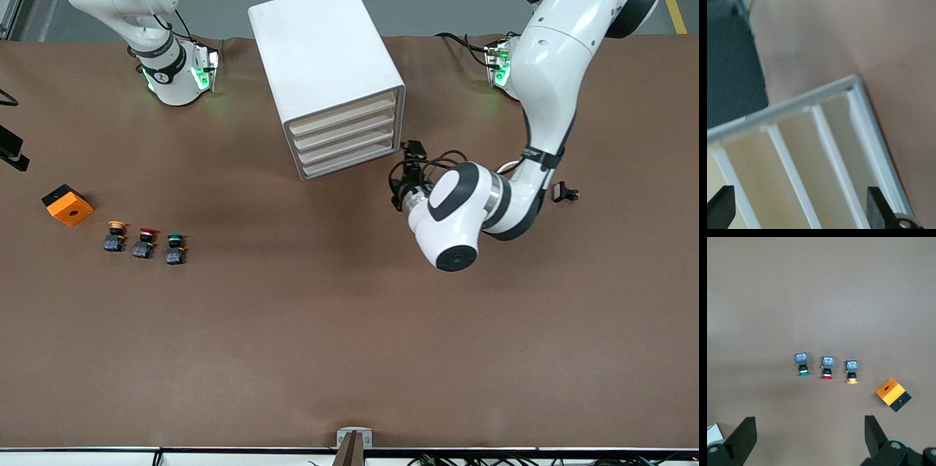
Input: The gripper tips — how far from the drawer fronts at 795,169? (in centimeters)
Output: 11.6 cm
